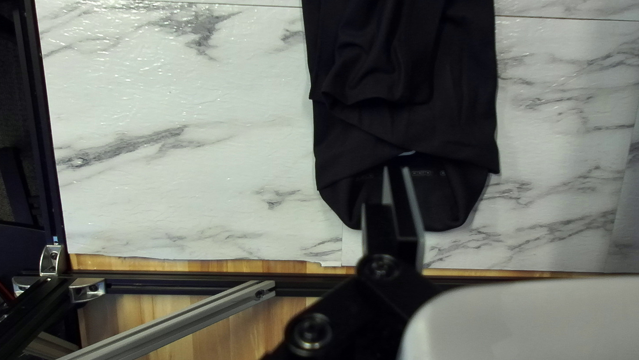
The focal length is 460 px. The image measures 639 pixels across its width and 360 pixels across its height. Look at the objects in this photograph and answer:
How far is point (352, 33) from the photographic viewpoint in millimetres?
432

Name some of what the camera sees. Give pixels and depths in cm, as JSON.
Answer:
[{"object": "t-shirt", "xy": [406, 126], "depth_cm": 44.4}]

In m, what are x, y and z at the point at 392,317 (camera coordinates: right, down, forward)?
(0.015, 0.029, 0.097)

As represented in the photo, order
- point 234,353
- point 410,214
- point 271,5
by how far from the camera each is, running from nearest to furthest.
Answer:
point 410,214 < point 271,5 < point 234,353

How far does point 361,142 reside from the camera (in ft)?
1.501

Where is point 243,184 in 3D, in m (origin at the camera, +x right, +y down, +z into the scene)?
(-0.081, 0.005, 0.503)

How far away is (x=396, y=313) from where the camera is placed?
9.5 centimetres

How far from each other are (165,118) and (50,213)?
171 mm

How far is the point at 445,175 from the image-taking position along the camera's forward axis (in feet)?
1.604

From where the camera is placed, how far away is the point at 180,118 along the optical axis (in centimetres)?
48.5

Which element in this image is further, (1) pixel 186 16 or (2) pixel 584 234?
(2) pixel 584 234

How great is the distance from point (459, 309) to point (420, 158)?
424 millimetres

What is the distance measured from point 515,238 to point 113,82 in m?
0.463

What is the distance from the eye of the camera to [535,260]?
0.521 m

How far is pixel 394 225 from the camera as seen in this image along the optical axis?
118 millimetres

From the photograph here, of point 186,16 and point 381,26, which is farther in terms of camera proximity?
point 186,16

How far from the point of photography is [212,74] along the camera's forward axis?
1.549 ft

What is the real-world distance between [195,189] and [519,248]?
370mm
